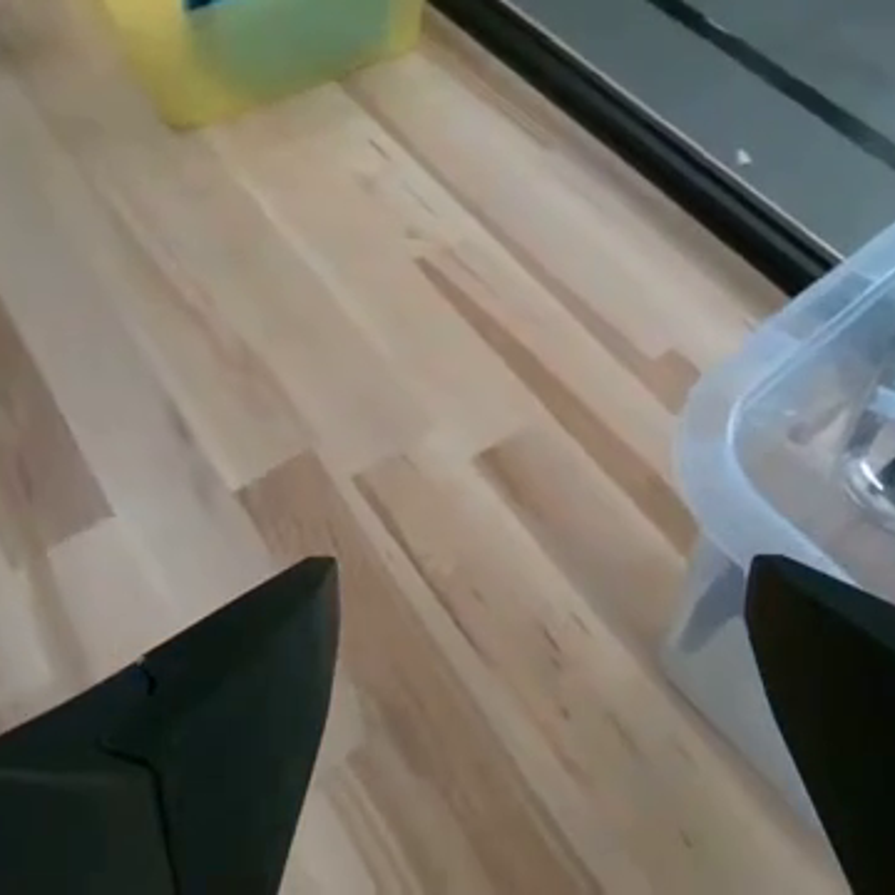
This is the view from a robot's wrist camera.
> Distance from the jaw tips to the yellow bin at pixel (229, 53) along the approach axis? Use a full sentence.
The gripper's remaining advance to be level with the yellow bin at pixel (229, 53) is 15.2 in.
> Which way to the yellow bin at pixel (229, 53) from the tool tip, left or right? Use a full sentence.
In this image, the yellow bin at pixel (229, 53) sits on the gripper's left.
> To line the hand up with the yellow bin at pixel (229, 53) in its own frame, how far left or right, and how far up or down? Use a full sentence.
The alignment correction needed for the yellow bin at pixel (229, 53) in the gripper frame is 5.8 in left and 4.1 in up.
